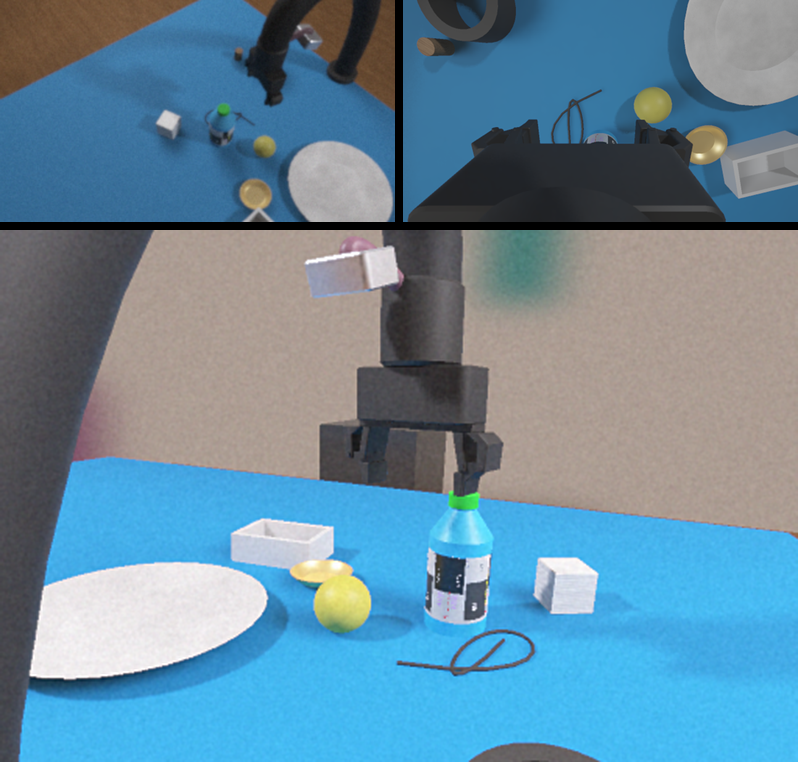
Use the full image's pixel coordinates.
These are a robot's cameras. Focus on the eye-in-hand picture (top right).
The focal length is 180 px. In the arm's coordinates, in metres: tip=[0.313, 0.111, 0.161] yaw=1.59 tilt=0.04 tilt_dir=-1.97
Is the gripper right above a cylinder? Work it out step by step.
Cylinder: at (435, 47)
Spot straight below the gripper: (596, 93)
Offset right in the image ≈ -0.230 m
Offset up in the image ≈ 0.072 m
Image right, in the arm's axes = (cos(yaw), sin(yaw)) = (cos(1.59), sin(1.59)) = (-0.019, 1.000)
Image up, in the arm's axes = (-sin(yaw), cos(yaw)) = (-1.000, -0.019)
Move = offset right × image right + offset up × image up = -0.230 × (-0.019, 1.000) + 0.072 × (-1.000, -0.019) = (-0.068, -0.231) m
Goal = tip + move = (0.313, 0.111) + (-0.068, -0.231) = (0.245, -0.120) m
Length of the move = √((-0.068)² + (-0.231)²) = 0.241 m
Lined up (within 0.02 m)? 0.241 ≥ 0.02, so no
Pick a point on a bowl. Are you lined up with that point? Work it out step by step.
Bowl: at (706, 144)
Spot straight below the gripper: (596, 93)
Offset right in the image ≈ 0.200 m
Offset up in the image ≈ -0.091 m
Image right, in the arm's axes = (cos(yaw), sin(yaw)) = (cos(1.59), sin(1.59)) = (-0.019, 1.000)
Image up, in the arm's axes = (-sin(yaw), cos(yaw)) = (-1.000, -0.019)
Move = offset right × image right + offset up × image up = 0.200 × (-0.019, 1.000) + (-0.091) × (-1.000, -0.019) = (0.087, 0.202) m
Goal = tip + move = (0.313, 0.111) + (0.087, 0.202) = (0.400, 0.313) m
Length of the move = √(0.087² + 0.202²) = 0.220 m
Lined up (within 0.02 m)? 0.220 ≥ 0.02, so no
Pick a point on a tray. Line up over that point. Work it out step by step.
Tray: at (761, 168)
Spot straight below the gripper: (596, 93)
Offset right in the image ≈ 0.310 m
Offset up in the image ≈ -0.138 m
Image right, in the arm's axes = (cos(yaw), sin(yaw)) = (cos(1.59), sin(1.59)) = (-0.019, 1.000)
Image up, in the arm's axes = (-sin(yaw), cos(yaw)) = (-1.000, -0.019)
Move = offset right × image right + offset up × image up = 0.310 × (-0.019, 1.000) + (-0.138) × (-1.000, -0.019) = (0.132, 0.313) m
Goal = tip + move = (0.313, 0.111) + (0.132, 0.313) = (0.445, 0.424) m
Length of the move = √(0.132² + 0.313²) = 0.340 m
Lined up before moving (within 0.02 m)? 0.340 ≥ 0.02, so no
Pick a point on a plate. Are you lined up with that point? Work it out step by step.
Plate: at (744, 48)
Spot straight below the gripper: (596, 93)
Offset right in the image ≈ 0.226 m
Offset up in the image ≈ 0.074 m
Image right, in the arm's axes = (cos(yaw), sin(yaw)) = (cos(1.59), sin(1.59)) = (-0.019, 1.000)
Image up, in the arm's axes = (-sin(yaw), cos(yaw)) = (-1.000, -0.019)
Move = offset right × image right + offset up × image up = 0.226 × (-0.019, 1.000) + 0.074 × (-1.000, -0.019) = (-0.078, 0.225) m
Goal = tip + move = (0.313, 0.111) + (-0.078, 0.225) = (0.235, 0.336) m
Length of the move = √((-0.078)² + 0.225²) = 0.238 m
Lined up (within 0.02 m)? 0.238 ≥ 0.02, so no
